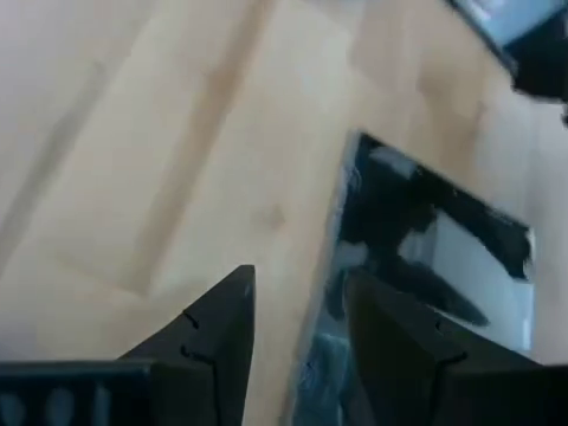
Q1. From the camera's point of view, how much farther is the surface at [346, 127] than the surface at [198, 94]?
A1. roughly 31 millimeters

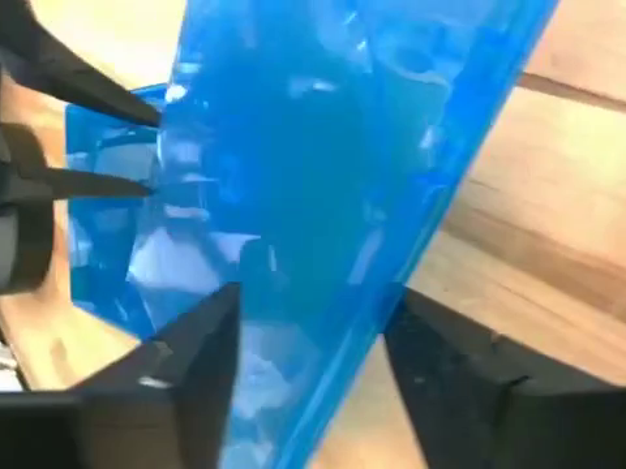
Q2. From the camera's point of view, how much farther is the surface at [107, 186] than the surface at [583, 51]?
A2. roughly 67 millimeters

